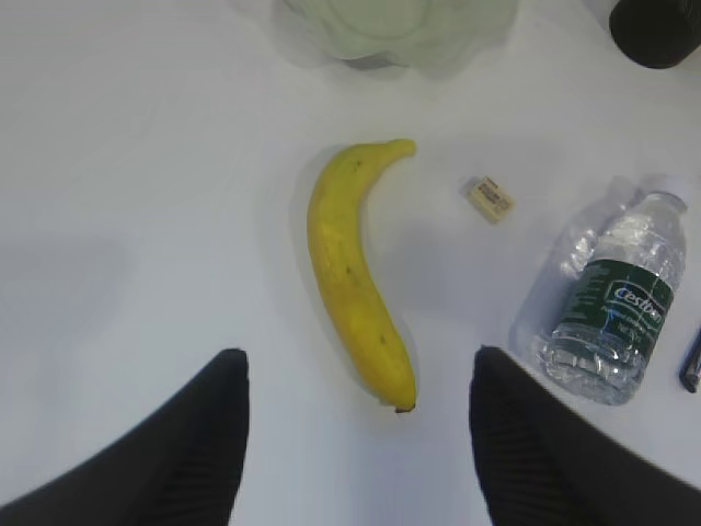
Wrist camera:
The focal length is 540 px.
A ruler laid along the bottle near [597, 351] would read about 171 millimetres.
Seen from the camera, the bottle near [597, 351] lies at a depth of 336 millimetres.
